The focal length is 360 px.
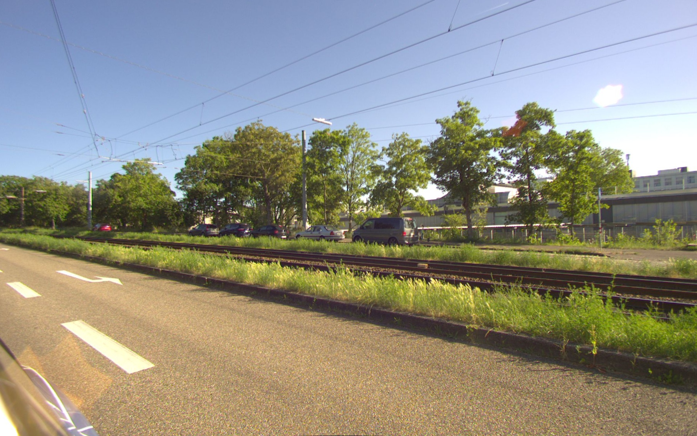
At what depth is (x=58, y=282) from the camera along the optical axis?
9.38 meters

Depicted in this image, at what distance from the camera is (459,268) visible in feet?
38.4

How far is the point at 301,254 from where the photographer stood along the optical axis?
58.3 feet

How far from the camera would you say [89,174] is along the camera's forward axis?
67.8 meters

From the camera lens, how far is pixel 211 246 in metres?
23.6

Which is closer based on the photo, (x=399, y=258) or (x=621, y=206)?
(x=399, y=258)

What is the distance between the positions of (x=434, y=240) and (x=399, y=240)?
6.16m

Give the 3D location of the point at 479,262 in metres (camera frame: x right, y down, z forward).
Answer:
(4.77, 1.55, 12.70)

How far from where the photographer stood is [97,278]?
10138mm

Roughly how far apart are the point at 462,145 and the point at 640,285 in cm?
1936

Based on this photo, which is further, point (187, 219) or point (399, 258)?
point (187, 219)

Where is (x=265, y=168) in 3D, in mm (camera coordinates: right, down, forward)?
(-8595, -5271, 40401)

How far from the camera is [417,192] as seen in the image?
36.6 m

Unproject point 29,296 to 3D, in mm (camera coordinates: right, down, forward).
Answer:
(-6589, 1631, 7603)

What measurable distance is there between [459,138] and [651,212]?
2623 cm

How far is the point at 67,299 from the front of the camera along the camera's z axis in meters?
7.20

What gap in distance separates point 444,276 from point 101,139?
77.2ft

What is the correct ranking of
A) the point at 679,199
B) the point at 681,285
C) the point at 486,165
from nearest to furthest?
1. the point at 681,285
2. the point at 486,165
3. the point at 679,199

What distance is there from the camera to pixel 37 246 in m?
22.3

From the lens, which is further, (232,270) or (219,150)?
(219,150)

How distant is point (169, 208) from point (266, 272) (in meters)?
61.4

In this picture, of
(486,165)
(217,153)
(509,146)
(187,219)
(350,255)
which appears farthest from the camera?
(187,219)

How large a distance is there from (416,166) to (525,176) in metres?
9.53
